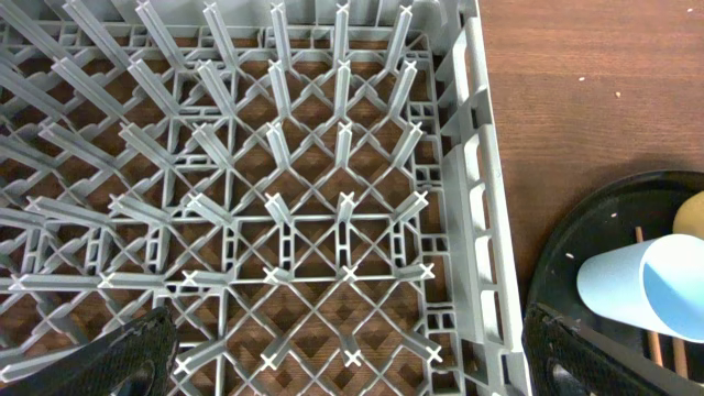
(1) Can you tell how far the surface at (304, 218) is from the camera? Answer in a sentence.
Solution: The surface at (304, 218) appears at a camera distance of 32.4 centimeters.
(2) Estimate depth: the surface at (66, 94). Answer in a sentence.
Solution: Measured from the camera, the surface at (66, 94) is 34.7 centimeters away.
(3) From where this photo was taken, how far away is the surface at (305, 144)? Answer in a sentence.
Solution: The depth of the surface at (305, 144) is 34.2 centimeters.
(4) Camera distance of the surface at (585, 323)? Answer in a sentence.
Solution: The z-distance from the camera to the surface at (585, 323) is 33.3 centimeters.
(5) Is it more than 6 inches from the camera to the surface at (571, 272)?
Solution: yes
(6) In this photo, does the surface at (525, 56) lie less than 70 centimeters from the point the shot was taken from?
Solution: yes
